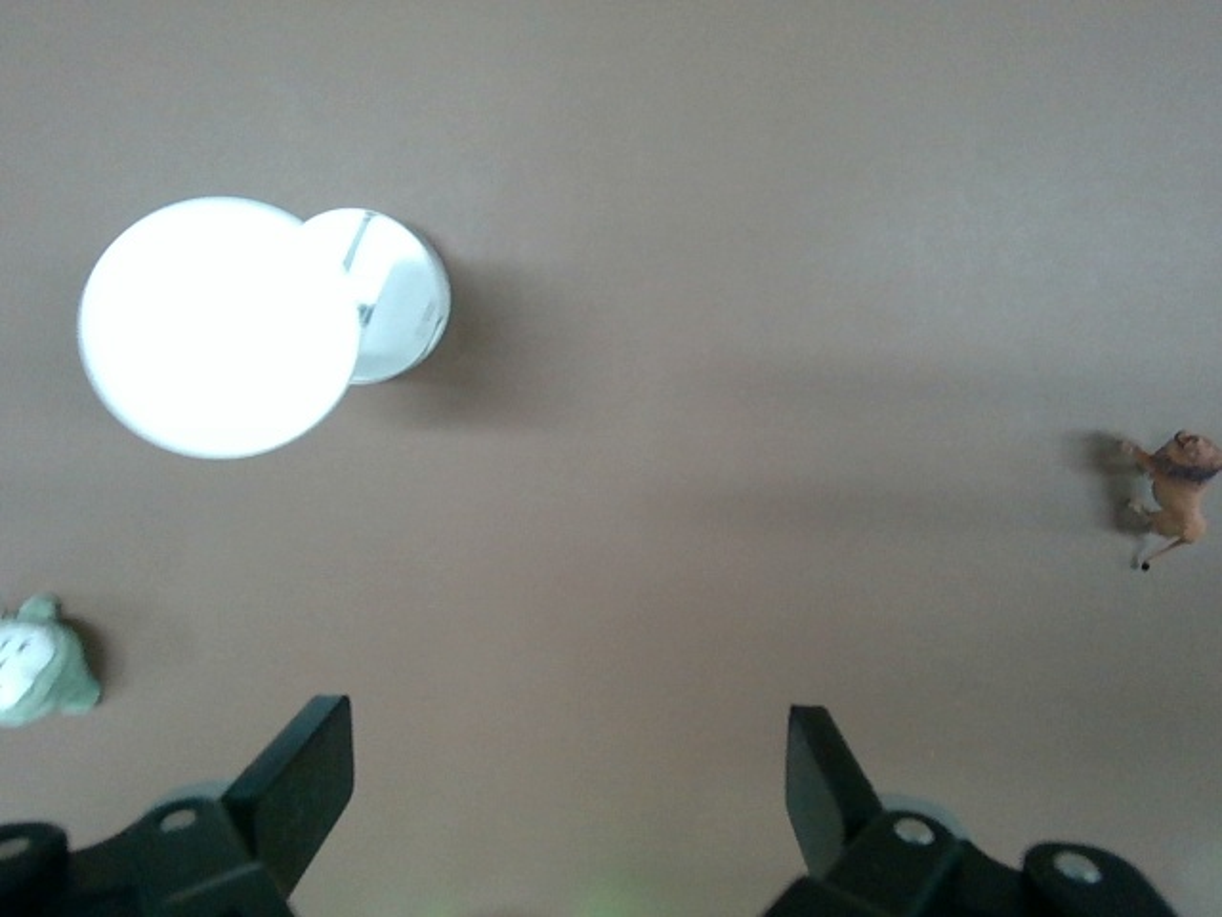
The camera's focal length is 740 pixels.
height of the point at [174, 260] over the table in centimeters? 22 centimeters
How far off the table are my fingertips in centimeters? 42 centimeters
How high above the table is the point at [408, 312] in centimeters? 4 centimeters
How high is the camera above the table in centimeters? 56 centimeters
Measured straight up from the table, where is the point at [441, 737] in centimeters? 0 centimeters
